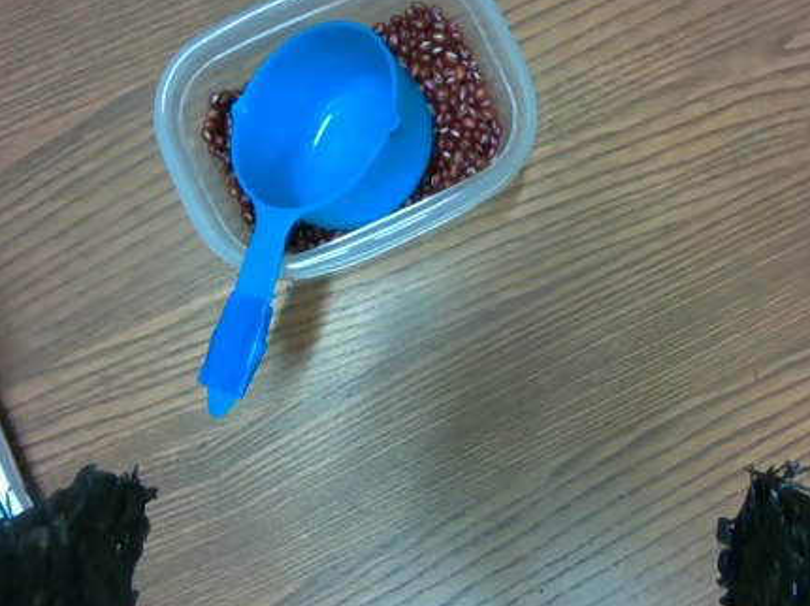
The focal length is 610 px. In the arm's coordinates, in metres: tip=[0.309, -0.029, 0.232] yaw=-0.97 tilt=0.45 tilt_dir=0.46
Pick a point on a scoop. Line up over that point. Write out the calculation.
Scoop: pixel (319, 136)
Where the gripper would land: (417, 355)
Offset right in the image ≈ -0.048 m
Offset up in the image ≈ 0.109 m
Image right, in the arm's axes = (cos(yaw), sin(yaw)) = (cos(-0.97), sin(-0.97)) = (0.565, -0.825)
Image up, in the arm's axes = (-sin(yaw), cos(yaw)) = (0.825, 0.565)
Move = offset right · image right + offset up · image up = -0.048 · (0.565, -0.825) + 0.109 · (0.825, 0.565) = (0.063, 0.101) m
New position = tip + move = (0.309, -0.029) + (0.063, 0.101) = (0.372, 0.072) m
Length of the move = √(0.063² + 0.101²) = 0.119 m
Lined up already (within 0.02 m)? 0.119 ≥ 0.02, so no
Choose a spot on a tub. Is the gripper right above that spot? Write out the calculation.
Tub: pixel (503, 63)
Where the gripper would land: (417, 355)
Offset right in the image ≈ 0.036 m
Offset up in the image ≈ 0.135 m
Image right, in the arm's axes = (cos(yaw), sin(yaw)) = (cos(-0.97), sin(-0.97)) = (0.565, -0.825)
Image up, in the arm's axes = (-sin(yaw), cos(yaw)) = (0.825, 0.565)
Move = offset right · image right + offset up · image up = 0.036 · (0.565, -0.825) + 0.135 · (0.825, 0.565) = (0.132, 0.047) m
New position = tip + move = (0.309, -0.029) + (0.132, 0.047) = (0.441, 0.018) m
Length of the move = √(0.132² + 0.047²) = 0.140 m
Lined up (within 0.02 m)? 0.140 ≥ 0.02, so no
